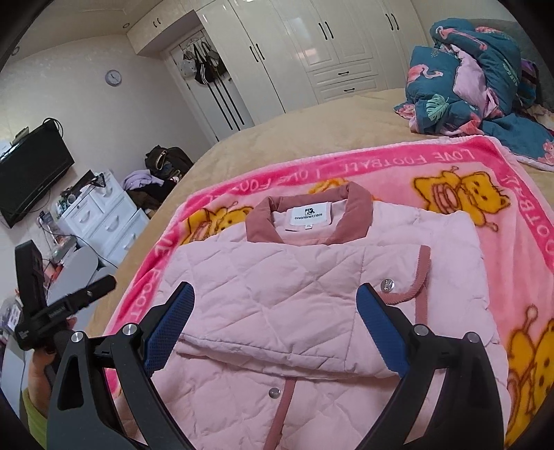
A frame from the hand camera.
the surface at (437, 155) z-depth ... 40.8 cm
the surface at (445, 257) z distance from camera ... 19.2 cm
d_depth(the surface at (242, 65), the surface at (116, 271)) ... 120.8 cm
